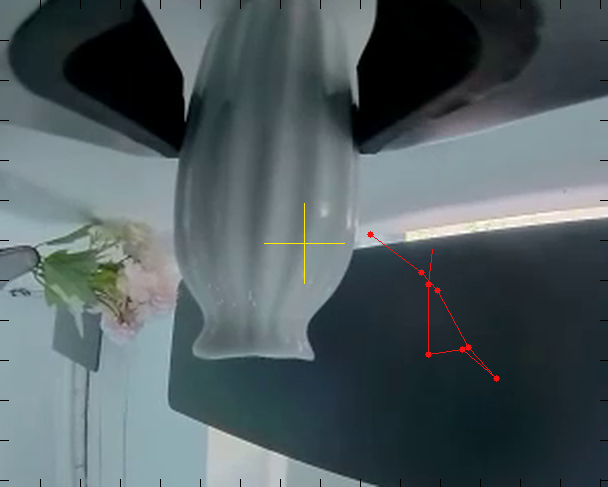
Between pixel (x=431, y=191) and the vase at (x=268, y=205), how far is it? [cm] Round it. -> 20cm.
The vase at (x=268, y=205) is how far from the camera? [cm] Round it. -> 7cm.
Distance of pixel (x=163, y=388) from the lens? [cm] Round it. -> 62cm.
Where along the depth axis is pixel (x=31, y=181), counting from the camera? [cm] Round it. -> 21cm.
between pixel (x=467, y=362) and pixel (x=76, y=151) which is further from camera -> Pixel (x=467, y=362).
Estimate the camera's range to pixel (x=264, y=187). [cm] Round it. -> 7cm.
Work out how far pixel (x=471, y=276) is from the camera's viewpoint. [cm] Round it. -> 24cm.
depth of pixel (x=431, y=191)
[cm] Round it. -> 24cm.
